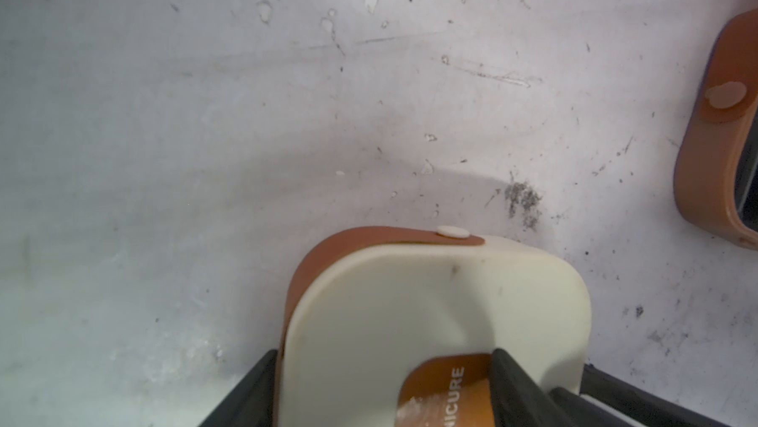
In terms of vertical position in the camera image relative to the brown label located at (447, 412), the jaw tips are further up.
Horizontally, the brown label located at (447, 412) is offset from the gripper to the right.
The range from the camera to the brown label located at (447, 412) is 9.2cm.
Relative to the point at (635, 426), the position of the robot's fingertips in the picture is higher.
